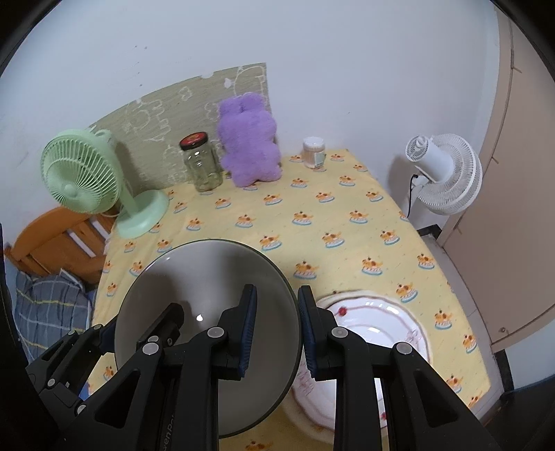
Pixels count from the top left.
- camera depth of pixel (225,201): 48.0 centimeters
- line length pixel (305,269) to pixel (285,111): 40.5 centimeters
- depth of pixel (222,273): 14.5 centimeters
